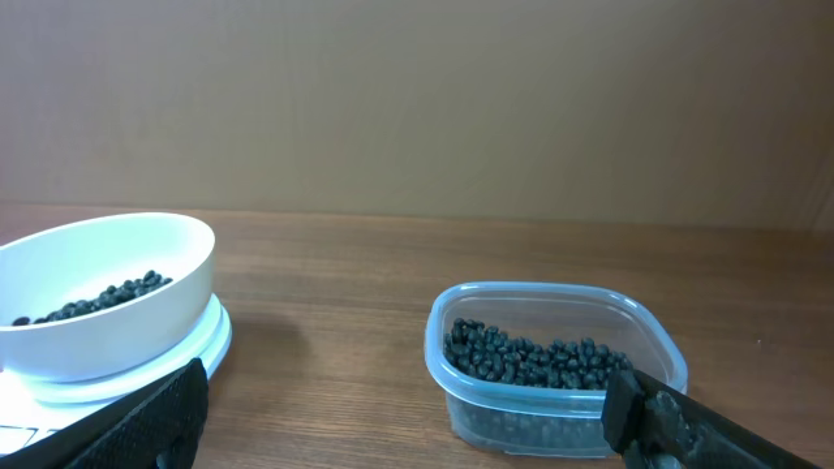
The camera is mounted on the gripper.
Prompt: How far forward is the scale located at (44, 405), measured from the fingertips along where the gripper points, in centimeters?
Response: ~13.7 centimeters

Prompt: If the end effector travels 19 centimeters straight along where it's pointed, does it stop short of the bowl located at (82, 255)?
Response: Yes

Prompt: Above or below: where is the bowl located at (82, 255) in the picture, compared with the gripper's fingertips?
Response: Above

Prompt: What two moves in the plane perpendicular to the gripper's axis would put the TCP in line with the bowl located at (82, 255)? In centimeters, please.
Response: Left 29.0 centimeters, down 9.8 centimeters

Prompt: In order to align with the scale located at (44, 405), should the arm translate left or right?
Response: Left

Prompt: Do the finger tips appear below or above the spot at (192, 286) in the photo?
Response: Below

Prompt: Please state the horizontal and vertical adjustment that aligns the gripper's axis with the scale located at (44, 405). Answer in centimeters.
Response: Left 25.1 centimeters, down 15.4 centimeters

